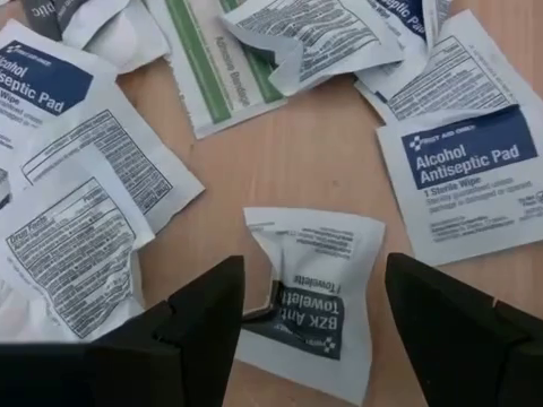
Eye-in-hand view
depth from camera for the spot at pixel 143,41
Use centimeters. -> 13.9 centimeters
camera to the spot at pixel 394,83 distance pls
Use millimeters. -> 126 millimeters
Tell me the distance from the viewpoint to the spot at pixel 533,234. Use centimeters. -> 11.1 centimeters
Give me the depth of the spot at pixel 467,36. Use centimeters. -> 12.6 centimeters
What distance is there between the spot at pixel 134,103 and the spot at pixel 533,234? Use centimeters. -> 14.4 centimeters
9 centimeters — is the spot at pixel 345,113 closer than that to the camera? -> no
